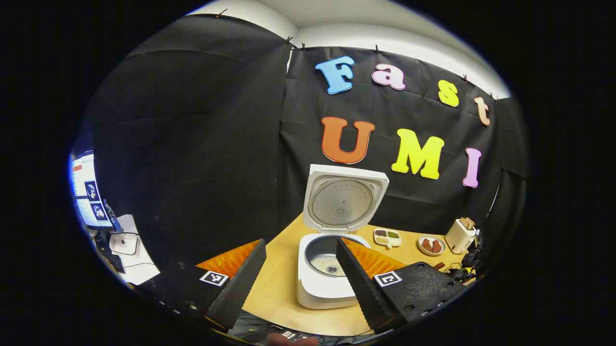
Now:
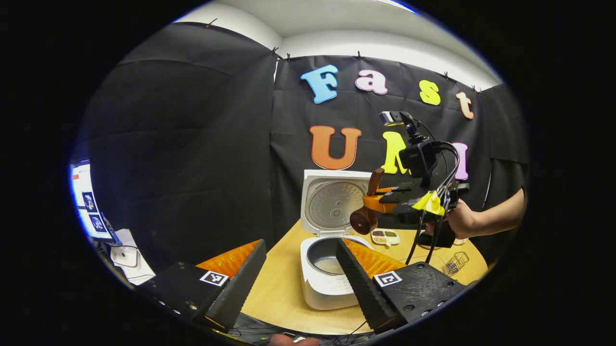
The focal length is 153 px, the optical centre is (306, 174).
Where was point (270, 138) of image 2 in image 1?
[280, 126]
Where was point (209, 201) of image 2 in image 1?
[213, 188]
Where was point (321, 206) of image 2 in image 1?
[325, 203]
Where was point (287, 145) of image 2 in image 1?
[297, 135]
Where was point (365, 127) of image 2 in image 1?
[379, 122]
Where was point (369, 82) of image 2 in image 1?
[387, 77]
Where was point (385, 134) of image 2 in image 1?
[399, 131]
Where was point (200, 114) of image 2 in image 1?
[209, 101]
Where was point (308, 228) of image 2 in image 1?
[310, 224]
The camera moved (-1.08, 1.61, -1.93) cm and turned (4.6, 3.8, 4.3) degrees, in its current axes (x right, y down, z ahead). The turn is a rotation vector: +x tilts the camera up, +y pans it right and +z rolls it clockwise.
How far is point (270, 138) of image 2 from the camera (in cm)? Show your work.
Same point in image 1: (280, 126)
Lens distortion: too large to triangulate
Estimated depth ≈ 94.7 cm
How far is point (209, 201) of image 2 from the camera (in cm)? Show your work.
Same point in image 1: (213, 188)
Lens distortion: too large to triangulate
Estimated depth ≈ 63.3 cm
